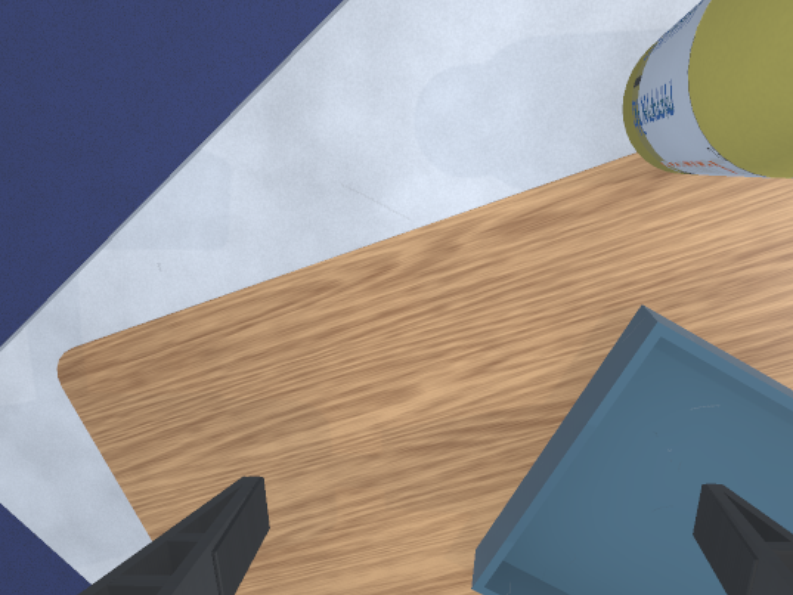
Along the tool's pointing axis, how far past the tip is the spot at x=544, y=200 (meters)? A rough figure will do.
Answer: It's 0.07 m.
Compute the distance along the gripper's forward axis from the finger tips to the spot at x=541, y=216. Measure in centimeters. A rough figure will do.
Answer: 7 cm from the fingertips.
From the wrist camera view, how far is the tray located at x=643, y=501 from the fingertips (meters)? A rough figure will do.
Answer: 0.10 m away.
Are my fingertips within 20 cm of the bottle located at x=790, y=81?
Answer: Yes.
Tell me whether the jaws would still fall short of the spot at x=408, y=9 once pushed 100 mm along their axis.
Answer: No.
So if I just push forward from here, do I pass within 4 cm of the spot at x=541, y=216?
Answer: No.
